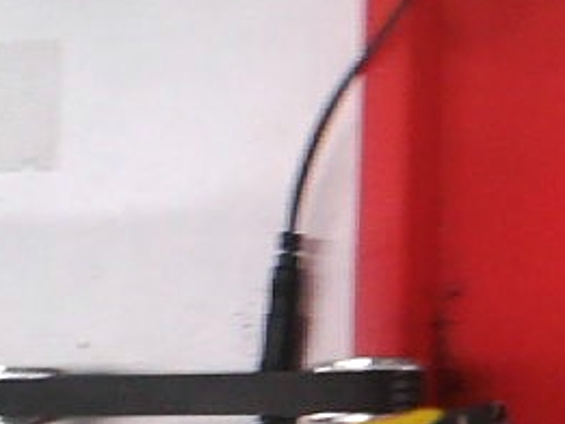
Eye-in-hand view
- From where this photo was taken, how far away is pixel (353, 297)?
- roughly 11.0 inches
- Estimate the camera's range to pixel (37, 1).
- roughly 13.5 inches
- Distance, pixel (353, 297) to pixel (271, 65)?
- roughly 3.4 inches
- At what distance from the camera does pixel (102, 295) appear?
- roughly 12.6 inches
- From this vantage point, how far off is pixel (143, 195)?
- roughly 12.8 inches
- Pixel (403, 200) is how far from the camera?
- roughly 11.1 inches
